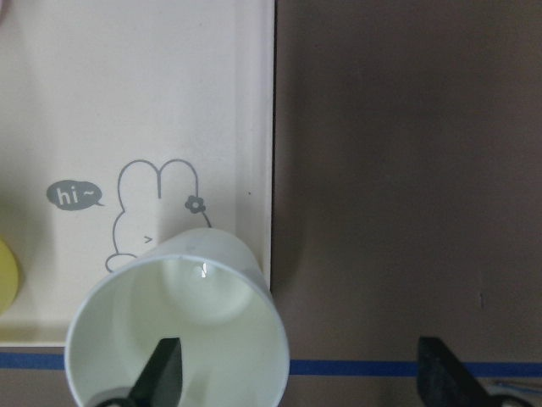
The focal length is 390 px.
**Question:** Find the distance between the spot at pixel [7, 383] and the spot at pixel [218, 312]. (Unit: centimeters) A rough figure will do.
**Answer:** About 13 cm.

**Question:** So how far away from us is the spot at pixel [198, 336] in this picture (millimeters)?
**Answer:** About 213 mm.

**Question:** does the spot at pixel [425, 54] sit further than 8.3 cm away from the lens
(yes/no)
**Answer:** Yes.

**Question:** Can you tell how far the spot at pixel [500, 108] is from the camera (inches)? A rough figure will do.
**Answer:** About 8 in.

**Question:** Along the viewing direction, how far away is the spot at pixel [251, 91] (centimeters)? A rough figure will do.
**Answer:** About 20 cm.

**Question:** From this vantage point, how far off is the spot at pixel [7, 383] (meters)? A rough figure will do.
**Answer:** About 0.23 m.

